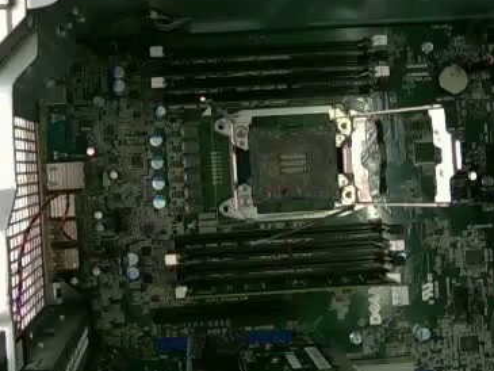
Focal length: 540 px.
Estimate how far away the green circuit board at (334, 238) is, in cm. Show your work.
Physical span ≈ 28.2 cm
Edge pixels: (78, 251), (491, 231)
Span in the image = √((491 - 78)² + (251 - 231)²) = 413 px
Distance from the camera = focal length × physical span / span in the image = 540 × 28.2 / 413 = 36.9 cm
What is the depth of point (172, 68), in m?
0.360
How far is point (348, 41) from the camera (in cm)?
36.3
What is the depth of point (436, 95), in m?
0.369
